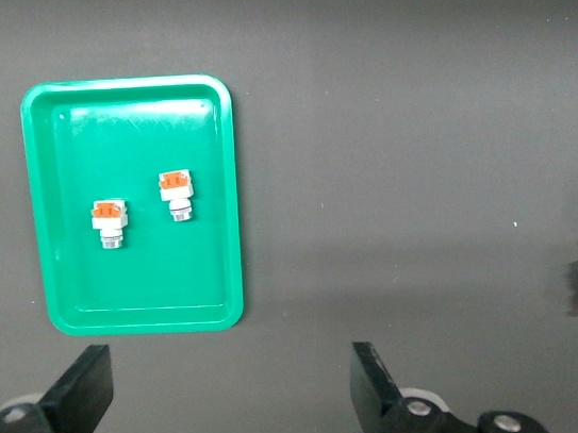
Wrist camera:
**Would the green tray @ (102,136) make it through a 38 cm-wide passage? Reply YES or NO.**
YES

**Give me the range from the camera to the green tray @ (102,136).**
54.3 cm

